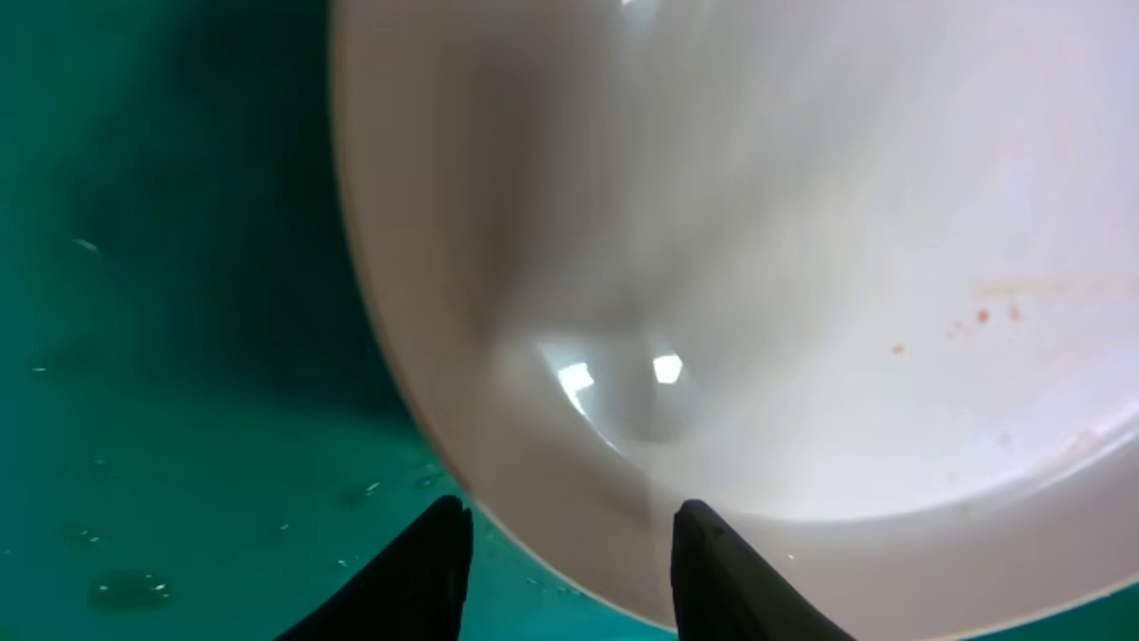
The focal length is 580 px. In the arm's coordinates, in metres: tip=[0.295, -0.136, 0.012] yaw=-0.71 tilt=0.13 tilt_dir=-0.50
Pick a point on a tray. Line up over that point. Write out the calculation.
Tray: pixel (161, 267)
Spot straight below the gripper: (561, 490)
Gap right in the picture ≈ -0.059 m
Gap up in the picture ≈ 0.041 m
Picture right, in the arm's axes = (cos(yaw), sin(yaw)) = (cos(-0.71), sin(-0.71)) = (0.758, -0.652)
Picture up, in the arm's axes = (-sin(yaw), cos(yaw)) = (0.652, 0.758)
Move = gap right × picture right + gap up × picture up = -0.059 × (0.758, -0.652) + 0.041 × (0.652, 0.758) = (-0.018, 0.070) m
Target = tip + move = (0.295, -0.136) + (-0.018, 0.070) = (0.277, -0.066) m
Distance to move = √((-0.018)² + 0.070²) = 0.072 m
Lined up already (within 0.02 m)? 0.072 ≥ 0.02, so no
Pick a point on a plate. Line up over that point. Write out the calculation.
Plate: pixel (803, 267)
Spot straight below the gripper: (561, 490)
Gap right in the picture ≈ 0.042 m
Gap up in the picture ≈ 0.037 m
Picture right, in the arm's axes = (cos(yaw), sin(yaw)) = (cos(-0.71), sin(-0.71)) = (0.758, -0.652)
Picture up, in the arm's axes = (-sin(yaw), cos(yaw)) = (0.652, 0.758)
Move = gap right × picture right + gap up × picture up = 0.042 × (0.758, -0.652) + 0.037 × (0.652, 0.758) = (0.056, 0.001) m
Target = tip + move = (0.295, -0.136) + (0.056, 0.001) = (0.351, -0.135) m
Distance to move = √(0.056² + 0.001²) = 0.056 m
Lined up already (within 0.02 m)? 0.056 ≥ 0.02, so no
